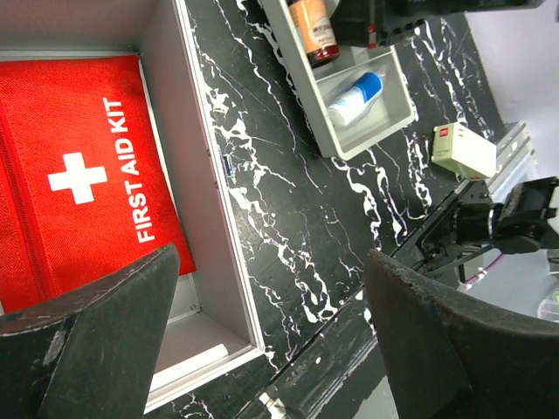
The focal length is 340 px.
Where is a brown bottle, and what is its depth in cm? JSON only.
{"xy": [311, 21], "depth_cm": 34.3}
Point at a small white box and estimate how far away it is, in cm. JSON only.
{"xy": [463, 152], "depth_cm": 49.6}
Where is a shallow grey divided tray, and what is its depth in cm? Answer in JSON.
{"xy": [325, 82], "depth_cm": 39.5}
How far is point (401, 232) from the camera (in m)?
0.47
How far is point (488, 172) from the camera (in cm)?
52.8
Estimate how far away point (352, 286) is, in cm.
42.4
